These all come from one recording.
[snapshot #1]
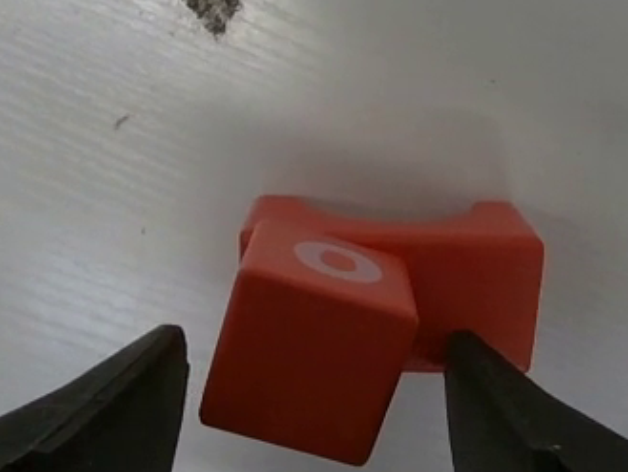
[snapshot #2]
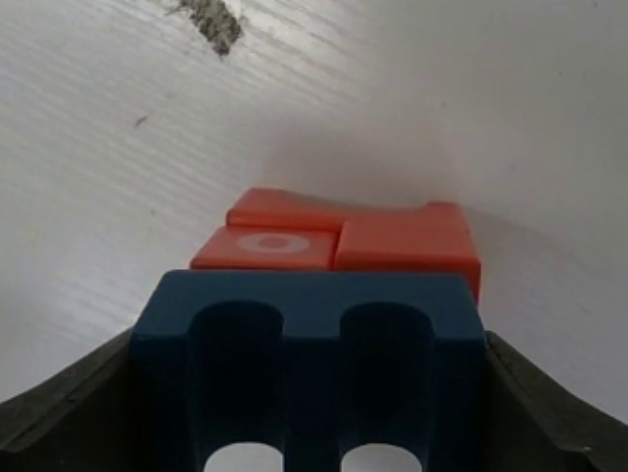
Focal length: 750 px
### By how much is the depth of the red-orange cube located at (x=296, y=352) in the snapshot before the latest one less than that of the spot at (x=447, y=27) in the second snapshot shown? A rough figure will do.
7 cm

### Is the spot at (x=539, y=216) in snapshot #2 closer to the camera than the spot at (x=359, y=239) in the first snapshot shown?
nope

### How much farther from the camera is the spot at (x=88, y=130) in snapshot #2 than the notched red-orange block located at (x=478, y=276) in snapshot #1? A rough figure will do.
7 cm

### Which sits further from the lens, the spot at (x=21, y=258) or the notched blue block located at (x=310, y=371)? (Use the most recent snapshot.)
the spot at (x=21, y=258)

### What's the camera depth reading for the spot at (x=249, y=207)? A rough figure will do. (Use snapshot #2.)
19 cm

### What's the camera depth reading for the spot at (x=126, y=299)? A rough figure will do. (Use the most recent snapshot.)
22 cm

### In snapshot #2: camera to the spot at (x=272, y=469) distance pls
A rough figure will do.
23 cm

